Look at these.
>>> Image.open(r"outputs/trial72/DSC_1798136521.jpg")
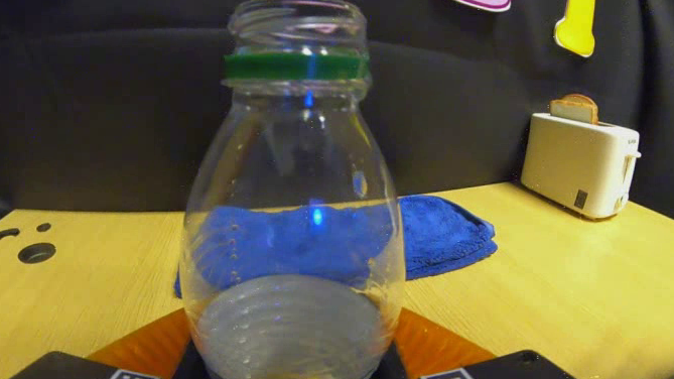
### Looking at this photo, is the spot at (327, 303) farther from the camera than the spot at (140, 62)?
Nope.

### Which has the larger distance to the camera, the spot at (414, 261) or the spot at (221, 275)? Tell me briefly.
The spot at (414, 261) is the farther one.

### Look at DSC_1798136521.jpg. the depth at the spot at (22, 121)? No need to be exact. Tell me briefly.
I'd estimate 9 inches.

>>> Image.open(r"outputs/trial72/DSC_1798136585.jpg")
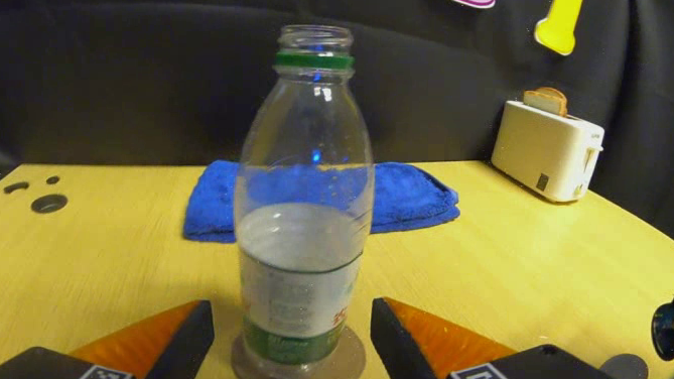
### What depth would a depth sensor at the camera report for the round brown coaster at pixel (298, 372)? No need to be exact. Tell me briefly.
About 6 inches.

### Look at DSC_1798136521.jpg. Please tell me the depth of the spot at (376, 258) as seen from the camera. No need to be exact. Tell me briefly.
That's 3 inches.

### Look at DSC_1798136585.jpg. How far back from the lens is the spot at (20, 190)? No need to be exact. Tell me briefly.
About 11 inches from the camera.

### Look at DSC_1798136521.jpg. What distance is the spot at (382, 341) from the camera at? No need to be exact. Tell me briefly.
About 3 inches from the camera.

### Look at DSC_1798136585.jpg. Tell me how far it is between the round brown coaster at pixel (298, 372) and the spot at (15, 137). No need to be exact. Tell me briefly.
19 inches

